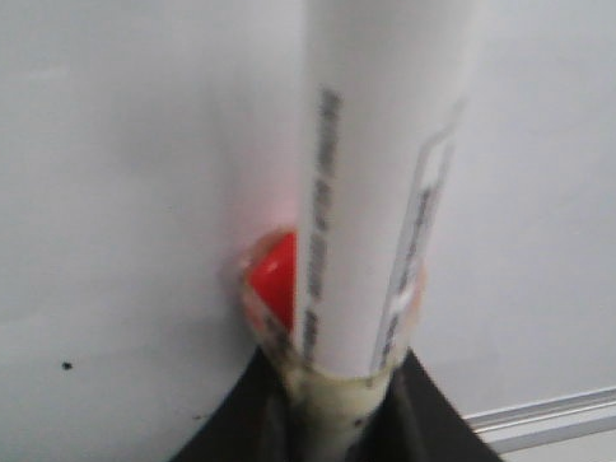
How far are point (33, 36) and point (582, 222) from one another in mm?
100

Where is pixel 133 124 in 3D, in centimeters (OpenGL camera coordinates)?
(-2.3, 1.4, -8.2)

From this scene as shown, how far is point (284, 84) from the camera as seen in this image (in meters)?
0.083

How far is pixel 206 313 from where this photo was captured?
0.113 m

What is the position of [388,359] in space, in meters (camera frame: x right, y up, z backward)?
(0.011, -0.017, -0.084)

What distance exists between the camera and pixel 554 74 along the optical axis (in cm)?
9.3

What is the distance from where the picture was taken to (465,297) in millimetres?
128

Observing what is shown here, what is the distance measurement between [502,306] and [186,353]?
0.217 ft

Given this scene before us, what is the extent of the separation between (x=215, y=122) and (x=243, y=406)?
3.9 centimetres

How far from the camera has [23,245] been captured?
0.092m

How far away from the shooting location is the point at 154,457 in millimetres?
140

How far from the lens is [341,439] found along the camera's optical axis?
0.308ft

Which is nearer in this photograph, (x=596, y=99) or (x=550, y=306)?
(x=596, y=99)

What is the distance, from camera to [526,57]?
89 millimetres

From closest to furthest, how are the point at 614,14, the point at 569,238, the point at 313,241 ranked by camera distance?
the point at 313,241 < the point at 614,14 < the point at 569,238

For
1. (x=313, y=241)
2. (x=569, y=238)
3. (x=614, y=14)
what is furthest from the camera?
(x=569, y=238)

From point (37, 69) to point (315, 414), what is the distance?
58 millimetres

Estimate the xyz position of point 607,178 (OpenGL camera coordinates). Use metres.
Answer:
(0.055, 0.010, -0.114)

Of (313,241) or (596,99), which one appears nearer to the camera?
(313,241)

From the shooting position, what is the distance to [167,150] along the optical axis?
8.6 cm

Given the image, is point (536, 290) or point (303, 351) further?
point (536, 290)
